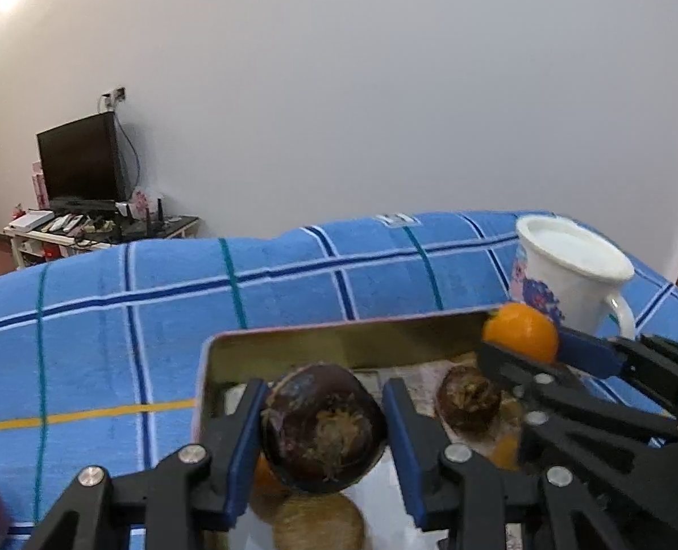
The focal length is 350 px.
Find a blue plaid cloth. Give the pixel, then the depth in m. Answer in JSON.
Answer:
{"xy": [80, 344], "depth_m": 0.188}

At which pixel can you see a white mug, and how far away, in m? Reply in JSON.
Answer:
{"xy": [572, 276], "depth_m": 0.183}

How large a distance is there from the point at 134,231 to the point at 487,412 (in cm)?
138.6

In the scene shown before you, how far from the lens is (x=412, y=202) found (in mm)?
1165

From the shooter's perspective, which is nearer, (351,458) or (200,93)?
(351,458)

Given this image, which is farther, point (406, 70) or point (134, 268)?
point (406, 70)

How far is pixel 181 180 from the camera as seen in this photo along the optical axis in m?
1.382

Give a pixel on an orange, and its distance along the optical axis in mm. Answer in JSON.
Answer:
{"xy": [520, 333], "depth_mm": 146}

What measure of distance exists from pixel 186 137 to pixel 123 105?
452 millimetres

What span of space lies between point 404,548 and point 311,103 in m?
1.226

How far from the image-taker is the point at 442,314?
20.9cm

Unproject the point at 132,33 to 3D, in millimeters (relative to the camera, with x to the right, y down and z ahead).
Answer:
(-929, -1147, 1102)

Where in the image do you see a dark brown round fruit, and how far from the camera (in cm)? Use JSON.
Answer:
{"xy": [324, 429], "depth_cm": 9.3}

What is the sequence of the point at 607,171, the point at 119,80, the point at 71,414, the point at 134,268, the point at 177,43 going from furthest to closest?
the point at 119,80
the point at 177,43
the point at 607,171
the point at 134,268
the point at 71,414

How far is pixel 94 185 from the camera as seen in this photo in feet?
4.477

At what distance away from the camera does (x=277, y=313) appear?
9.30 inches

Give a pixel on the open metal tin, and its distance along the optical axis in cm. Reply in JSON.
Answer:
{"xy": [222, 361], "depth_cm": 18.7}

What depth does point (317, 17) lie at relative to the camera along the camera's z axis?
3.108 feet

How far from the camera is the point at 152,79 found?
1.192 m

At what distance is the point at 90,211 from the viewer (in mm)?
1416

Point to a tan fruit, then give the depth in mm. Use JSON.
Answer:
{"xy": [319, 534], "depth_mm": 100}

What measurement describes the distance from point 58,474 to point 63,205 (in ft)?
6.608

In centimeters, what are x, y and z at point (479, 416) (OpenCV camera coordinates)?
(8.1, 7.9, 17.5)
